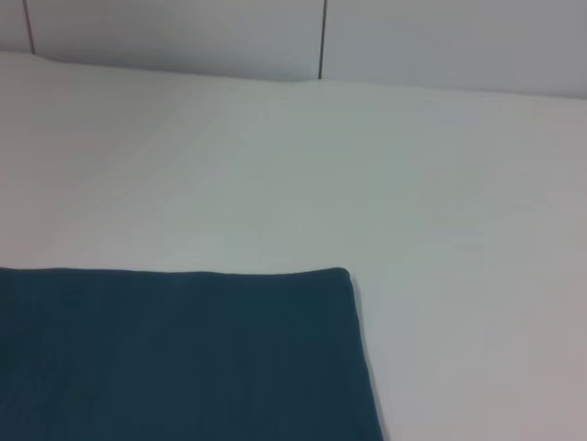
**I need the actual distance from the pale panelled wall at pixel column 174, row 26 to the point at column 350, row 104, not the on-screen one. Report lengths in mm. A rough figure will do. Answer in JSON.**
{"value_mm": 238}

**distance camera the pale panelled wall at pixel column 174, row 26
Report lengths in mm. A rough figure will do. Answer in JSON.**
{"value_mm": 745}

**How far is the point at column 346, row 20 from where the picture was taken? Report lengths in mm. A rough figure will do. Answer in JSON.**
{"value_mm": 732}

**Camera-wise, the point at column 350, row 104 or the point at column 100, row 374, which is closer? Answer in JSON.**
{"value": "point at column 100, row 374"}

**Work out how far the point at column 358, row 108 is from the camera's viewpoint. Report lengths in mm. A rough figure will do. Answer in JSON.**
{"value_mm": 714}

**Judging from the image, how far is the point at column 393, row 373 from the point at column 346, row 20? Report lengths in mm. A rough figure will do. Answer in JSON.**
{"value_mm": 492}

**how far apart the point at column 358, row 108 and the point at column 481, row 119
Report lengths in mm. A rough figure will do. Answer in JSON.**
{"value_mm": 145}

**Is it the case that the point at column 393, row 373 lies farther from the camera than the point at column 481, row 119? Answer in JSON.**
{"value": false}

